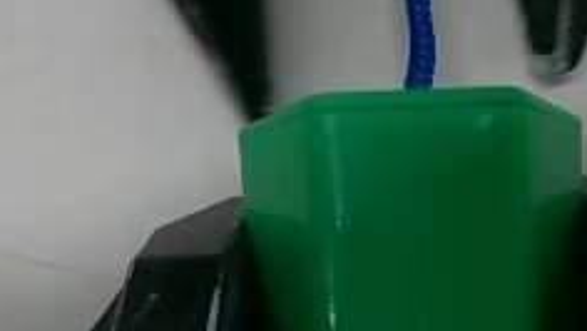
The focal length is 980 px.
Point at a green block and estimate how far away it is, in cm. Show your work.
Pixel: (409, 215)
Opposite edges: (259, 272), (565, 272)
Size in pixels = 565 - 259 = 306 px
True size ≈ 2.6 cm
Depth = focal length · true size / size in pixels = 980 · 2.6 / 306 = 8.3 cm
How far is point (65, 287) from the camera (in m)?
0.100
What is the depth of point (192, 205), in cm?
10.1
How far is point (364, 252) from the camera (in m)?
0.077
